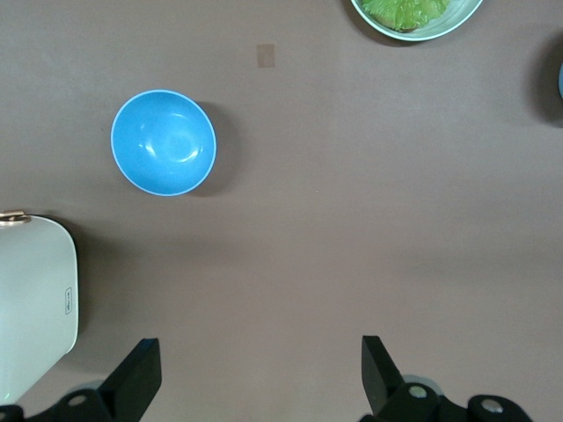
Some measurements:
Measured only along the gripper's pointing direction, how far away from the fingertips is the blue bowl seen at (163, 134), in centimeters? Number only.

32.7

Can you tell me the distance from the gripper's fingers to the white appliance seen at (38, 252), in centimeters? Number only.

41.4

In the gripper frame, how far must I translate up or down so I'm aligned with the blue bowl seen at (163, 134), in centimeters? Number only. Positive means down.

-14.8

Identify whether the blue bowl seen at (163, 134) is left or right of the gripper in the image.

left

